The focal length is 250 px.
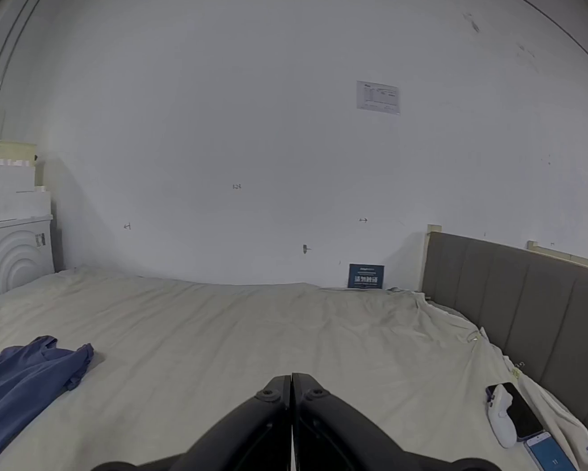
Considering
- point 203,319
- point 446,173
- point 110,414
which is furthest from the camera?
point 446,173

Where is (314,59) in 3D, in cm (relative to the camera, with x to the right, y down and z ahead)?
(10.1, -90.6, 111.2)

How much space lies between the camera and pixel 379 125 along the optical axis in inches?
44.82

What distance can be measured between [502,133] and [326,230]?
1.239 metres

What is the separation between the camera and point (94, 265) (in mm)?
1237

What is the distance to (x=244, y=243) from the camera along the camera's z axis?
1.203 metres

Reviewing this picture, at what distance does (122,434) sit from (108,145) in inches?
58.37

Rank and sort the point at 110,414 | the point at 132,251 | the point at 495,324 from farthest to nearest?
the point at 132,251 → the point at 495,324 → the point at 110,414

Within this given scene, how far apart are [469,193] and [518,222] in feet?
1.401

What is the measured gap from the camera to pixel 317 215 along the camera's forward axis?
118.5 centimetres

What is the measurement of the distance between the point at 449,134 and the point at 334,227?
811mm

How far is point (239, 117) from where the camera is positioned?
115.3 centimetres

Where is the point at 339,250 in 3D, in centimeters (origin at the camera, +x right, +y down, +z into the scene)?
(21.8, 7.0, 119.5)

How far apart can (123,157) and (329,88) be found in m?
1.140

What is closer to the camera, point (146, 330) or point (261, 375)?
point (261, 375)

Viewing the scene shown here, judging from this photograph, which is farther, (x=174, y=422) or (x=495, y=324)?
(x=495, y=324)

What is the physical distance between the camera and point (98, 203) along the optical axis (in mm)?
1208

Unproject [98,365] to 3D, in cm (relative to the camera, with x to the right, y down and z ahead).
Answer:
(-44.5, 27.6, 40.9)

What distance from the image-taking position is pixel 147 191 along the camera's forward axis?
1.195 m

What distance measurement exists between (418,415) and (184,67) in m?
1.687

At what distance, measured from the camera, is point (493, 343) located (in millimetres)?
518

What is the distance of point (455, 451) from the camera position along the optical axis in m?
0.245
